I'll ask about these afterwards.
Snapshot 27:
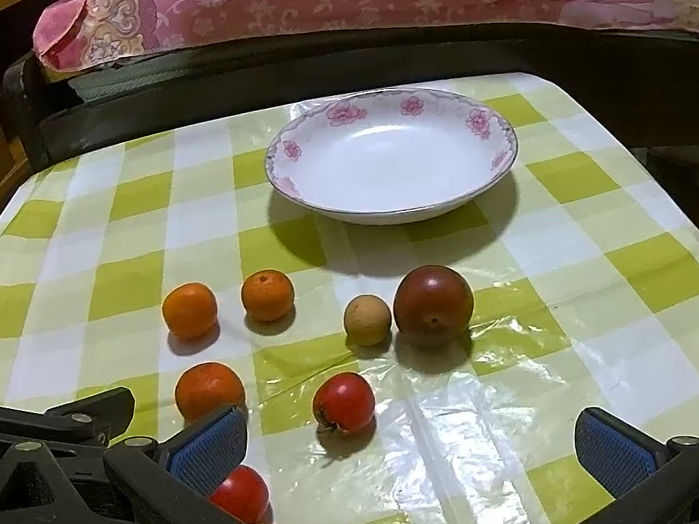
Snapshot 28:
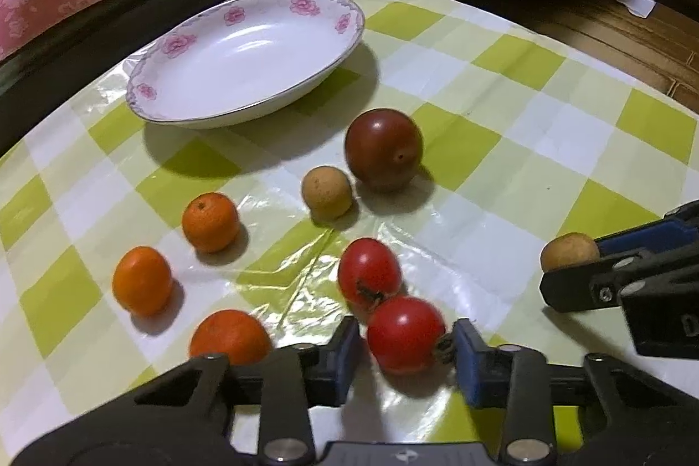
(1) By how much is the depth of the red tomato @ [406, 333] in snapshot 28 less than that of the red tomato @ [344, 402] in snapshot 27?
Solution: 8.3 centimetres
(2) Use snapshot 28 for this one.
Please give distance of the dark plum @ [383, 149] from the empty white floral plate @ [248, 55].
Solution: approx. 18.4 centimetres
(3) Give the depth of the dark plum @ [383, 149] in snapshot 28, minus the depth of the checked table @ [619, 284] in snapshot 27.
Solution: -9.8 centimetres
